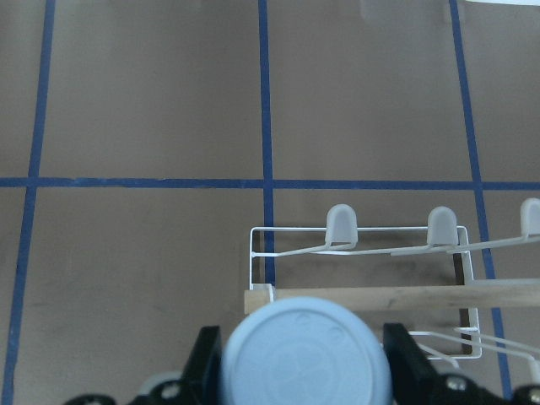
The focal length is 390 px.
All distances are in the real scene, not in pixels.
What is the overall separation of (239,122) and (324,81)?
110 mm

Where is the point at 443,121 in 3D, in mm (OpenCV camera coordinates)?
(196, -93, 449)

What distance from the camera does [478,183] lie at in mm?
437

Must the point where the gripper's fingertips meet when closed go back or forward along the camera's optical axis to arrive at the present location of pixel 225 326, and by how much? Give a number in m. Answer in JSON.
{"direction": "forward", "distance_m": 0.220}

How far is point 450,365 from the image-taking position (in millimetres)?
392

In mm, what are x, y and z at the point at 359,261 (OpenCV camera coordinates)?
(90, 61, 405)

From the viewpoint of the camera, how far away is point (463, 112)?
1.489 ft

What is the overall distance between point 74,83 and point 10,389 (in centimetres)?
30.4

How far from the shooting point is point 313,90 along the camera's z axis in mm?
442

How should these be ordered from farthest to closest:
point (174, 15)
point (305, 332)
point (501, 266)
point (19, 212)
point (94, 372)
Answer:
1. point (174, 15)
2. point (501, 266)
3. point (19, 212)
4. point (94, 372)
5. point (305, 332)

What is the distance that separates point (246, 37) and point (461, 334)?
39.5 cm

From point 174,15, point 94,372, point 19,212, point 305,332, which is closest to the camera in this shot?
point 305,332

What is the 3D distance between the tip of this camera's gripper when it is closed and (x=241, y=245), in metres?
0.24

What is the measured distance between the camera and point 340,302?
0.728ft

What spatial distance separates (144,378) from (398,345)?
303mm

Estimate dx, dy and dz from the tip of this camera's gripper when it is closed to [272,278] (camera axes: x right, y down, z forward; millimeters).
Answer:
(-11, 18, 233)

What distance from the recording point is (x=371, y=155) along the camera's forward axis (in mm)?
432

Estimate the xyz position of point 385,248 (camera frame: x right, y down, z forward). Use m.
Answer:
(0.118, 0.048, 0.410)

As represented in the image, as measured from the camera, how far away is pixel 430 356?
0.39 meters

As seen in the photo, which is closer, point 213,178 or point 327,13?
point 213,178

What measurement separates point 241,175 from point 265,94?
9.7 centimetres

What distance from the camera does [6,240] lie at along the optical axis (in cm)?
37.8

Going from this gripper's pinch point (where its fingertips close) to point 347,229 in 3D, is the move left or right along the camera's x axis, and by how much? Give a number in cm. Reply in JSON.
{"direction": "right", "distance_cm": 3.6}

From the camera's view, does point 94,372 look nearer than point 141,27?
Yes

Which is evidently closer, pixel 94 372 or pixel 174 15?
pixel 94 372

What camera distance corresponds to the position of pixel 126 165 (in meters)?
0.40

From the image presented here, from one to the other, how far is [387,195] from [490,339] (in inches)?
7.07
